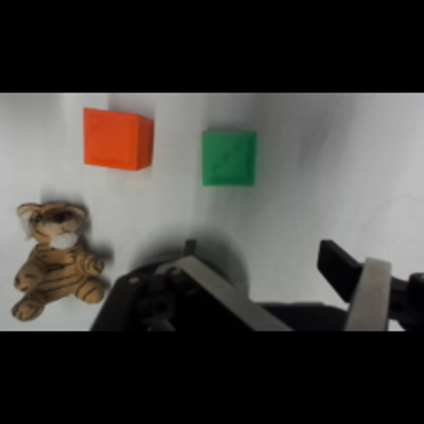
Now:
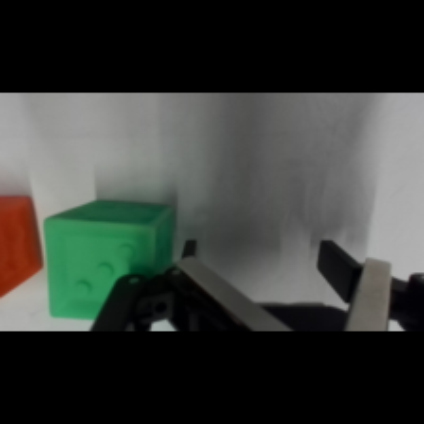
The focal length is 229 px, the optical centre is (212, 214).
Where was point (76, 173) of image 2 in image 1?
[181, 109]
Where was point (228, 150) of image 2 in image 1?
[268, 107]
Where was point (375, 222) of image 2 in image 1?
[347, 163]
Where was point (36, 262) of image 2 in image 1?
[150, 158]
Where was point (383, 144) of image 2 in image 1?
[358, 115]
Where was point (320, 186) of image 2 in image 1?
[318, 136]
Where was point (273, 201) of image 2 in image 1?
[289, 141]
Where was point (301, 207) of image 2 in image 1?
[305, 147]
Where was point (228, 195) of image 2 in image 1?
[263, 134]
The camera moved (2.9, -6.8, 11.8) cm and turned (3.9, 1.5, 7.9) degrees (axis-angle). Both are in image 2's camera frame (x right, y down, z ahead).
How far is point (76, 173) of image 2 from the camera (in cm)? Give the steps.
In image 1: (181, 109)
Lens distortion: small
Corrected for the turn = (181, 109) rotated by (-3.9, -1.5, -7.9) degrees = (163, 132)
Disparity in x = 163 - 76 = 87 px
Pixels from centre = 163 - 212 = -49 px
Depth = (focal length × move right - pixels from centre × move ahead) / disparity = (229 × 2.9 - (-49) × 11.8) / 87 = (664.1 - (-578.2)) / 87 = 1242.3 / 87 = 14.3 cm
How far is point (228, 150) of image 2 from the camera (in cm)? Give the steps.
In image 1: (268, 107)
Lens distortion: small
Corrected for the turn = (268, 107) rotated by (-3.9, -1.5, -7.9) degrees = (247, 120)
Disparity in y = 120 - 150 = -30 px
Pixels from centre = 120 - 214 = -94 px
Depth = (focal length × move down - pixels from centre × move ahead) / disparity = (229 × (-6.8) - (-94) × 11.8) / (-30) = (-1557.2 - (-1109.2)) / (-30) = -448 / (-30) = 14.9 cm
